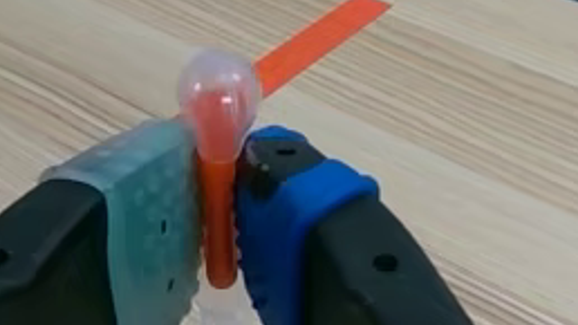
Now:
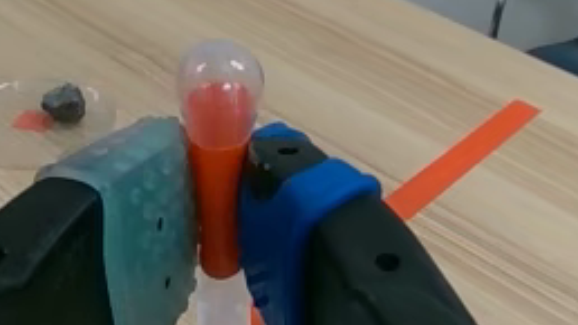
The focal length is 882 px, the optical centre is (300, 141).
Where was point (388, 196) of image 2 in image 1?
hidden
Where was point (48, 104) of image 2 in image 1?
out of view
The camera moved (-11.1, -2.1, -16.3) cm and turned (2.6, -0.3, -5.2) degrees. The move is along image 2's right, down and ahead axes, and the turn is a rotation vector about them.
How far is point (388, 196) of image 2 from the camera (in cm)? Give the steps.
Match in image 1: hidden, so can't triangulate
Estimated depth ≈ 50.1 cm
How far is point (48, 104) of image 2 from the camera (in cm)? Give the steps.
Match in image 1: out of view, so can't triangulate
Estimated depth ≈ 51.5 cm
